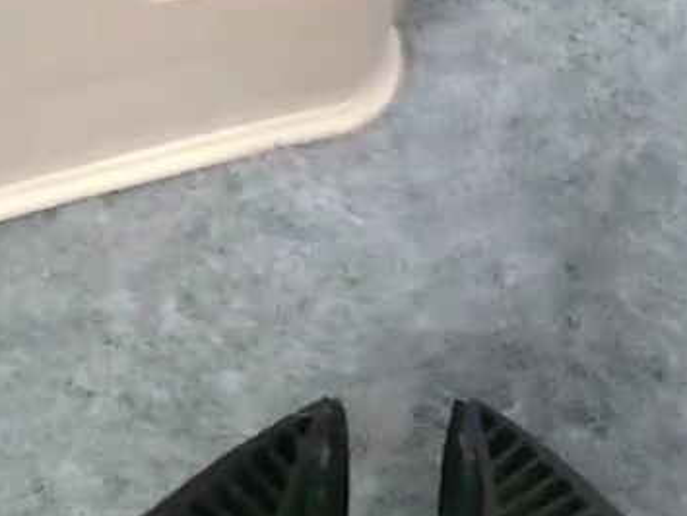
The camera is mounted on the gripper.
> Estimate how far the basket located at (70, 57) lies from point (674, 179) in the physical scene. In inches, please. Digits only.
4.7
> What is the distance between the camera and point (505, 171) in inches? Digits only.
7.0
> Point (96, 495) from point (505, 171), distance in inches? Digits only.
3.9
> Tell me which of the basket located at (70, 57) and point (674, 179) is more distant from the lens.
point (674, 179)
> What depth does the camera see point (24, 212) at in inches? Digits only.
6.6
